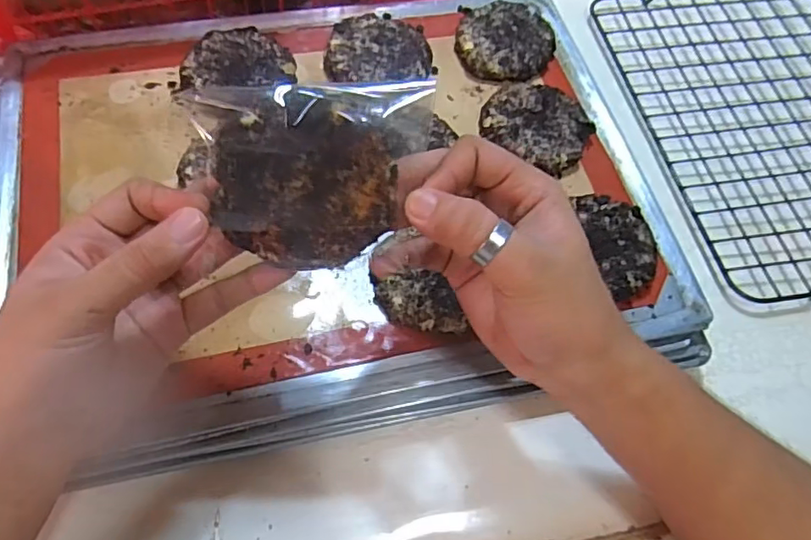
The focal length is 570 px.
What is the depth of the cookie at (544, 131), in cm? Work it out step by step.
Edges: (485, 102), (582, 157)
Real span: about 8.3 cm
Span in pixels = sqrt((582 - 485)^2 + (157 - 102)^2) = 112 px
Distance = focal length * real span / span in pixels = 570 * 8.3 / 112 = 42.2 cm
